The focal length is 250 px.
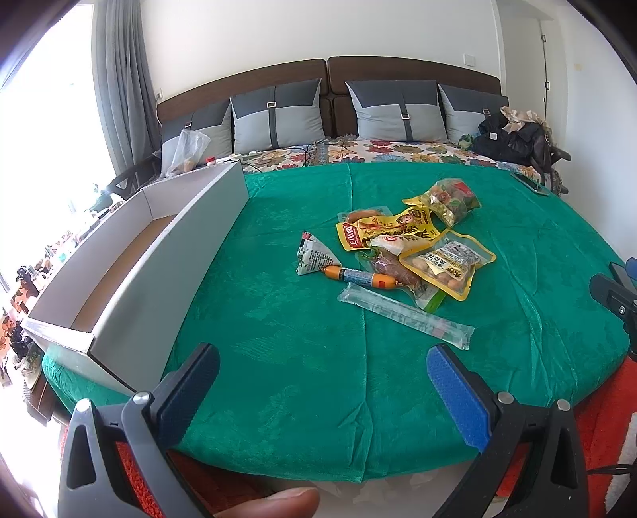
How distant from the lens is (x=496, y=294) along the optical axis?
0.253 meters

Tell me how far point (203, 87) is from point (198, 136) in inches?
17.83

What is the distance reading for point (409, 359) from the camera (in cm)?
21.3

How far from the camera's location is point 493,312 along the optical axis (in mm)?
234

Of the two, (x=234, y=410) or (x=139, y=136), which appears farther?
(x=139, y=136)

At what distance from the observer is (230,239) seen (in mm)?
419

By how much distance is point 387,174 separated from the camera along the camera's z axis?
0.586 m

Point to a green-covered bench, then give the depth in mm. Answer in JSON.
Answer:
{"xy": [279, 399], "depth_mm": 199}

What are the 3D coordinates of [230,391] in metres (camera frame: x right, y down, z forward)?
(-0.088, 0.114, 0.206)

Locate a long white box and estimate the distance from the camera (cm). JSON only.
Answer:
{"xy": [159, 271], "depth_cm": 24.3}

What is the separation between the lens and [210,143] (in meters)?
1.247

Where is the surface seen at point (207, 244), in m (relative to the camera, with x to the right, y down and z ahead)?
(-0.183, -0.047, 0.361)

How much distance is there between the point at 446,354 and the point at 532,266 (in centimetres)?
33.5

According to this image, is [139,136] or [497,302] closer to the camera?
[497,302]

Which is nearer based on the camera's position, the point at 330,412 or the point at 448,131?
the point at 330,412

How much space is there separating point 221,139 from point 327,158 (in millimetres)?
778

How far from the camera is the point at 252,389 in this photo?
20.8 cm

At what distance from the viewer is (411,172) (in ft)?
1.940

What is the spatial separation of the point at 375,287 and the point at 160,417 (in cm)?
26.0
